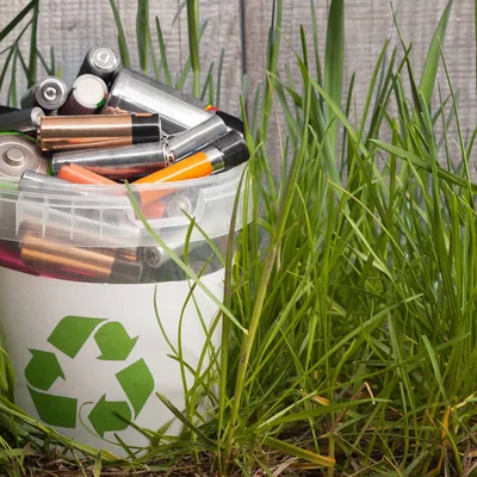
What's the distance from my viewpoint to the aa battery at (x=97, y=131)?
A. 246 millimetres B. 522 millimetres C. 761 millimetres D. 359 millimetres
B. 522 millimetres
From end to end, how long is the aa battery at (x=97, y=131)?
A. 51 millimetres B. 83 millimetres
A. 51 millimetres
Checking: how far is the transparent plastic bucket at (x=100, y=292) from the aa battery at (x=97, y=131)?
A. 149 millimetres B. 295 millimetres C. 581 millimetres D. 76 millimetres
D. 76 millimetres
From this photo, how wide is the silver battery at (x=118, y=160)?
12 millimetres
